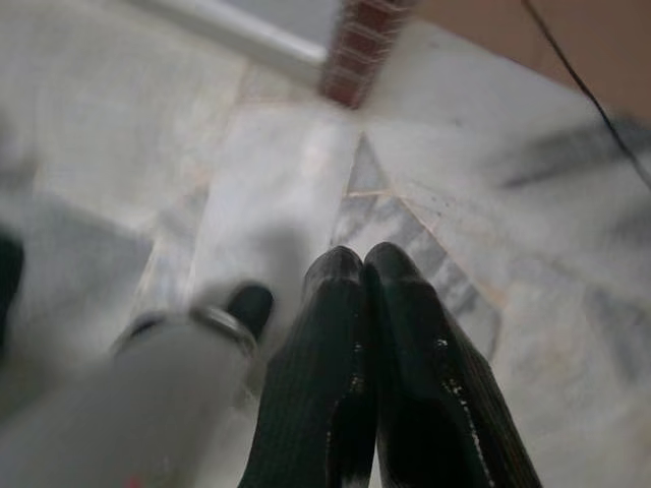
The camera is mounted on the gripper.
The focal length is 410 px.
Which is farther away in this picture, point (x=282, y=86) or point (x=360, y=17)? Point (x=282, y=86).
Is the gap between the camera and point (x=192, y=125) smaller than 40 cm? No
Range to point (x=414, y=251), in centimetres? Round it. 66 cm from the camera.
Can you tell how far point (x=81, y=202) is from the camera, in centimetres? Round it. Roughly 62 cm from the viewpoint.
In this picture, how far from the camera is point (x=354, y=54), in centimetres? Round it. Maybe 53 cm.
